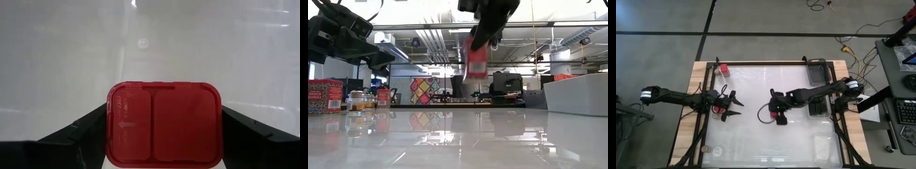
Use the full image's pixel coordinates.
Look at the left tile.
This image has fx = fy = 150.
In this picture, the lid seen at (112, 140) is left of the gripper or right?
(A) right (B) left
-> B
